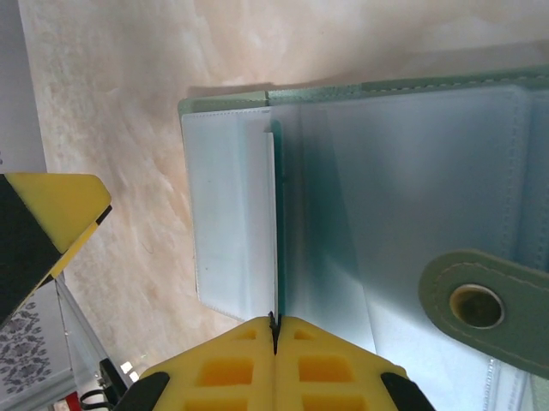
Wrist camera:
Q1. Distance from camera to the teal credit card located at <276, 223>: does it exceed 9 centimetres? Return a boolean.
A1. True

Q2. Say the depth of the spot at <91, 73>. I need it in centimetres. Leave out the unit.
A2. 24.6

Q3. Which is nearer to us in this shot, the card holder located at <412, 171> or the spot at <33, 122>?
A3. card holder located at <412, 171>

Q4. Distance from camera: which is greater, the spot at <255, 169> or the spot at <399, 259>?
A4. spot at <255, 169>

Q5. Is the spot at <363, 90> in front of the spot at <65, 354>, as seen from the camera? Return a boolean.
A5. True

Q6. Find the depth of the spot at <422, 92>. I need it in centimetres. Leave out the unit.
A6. 8.8

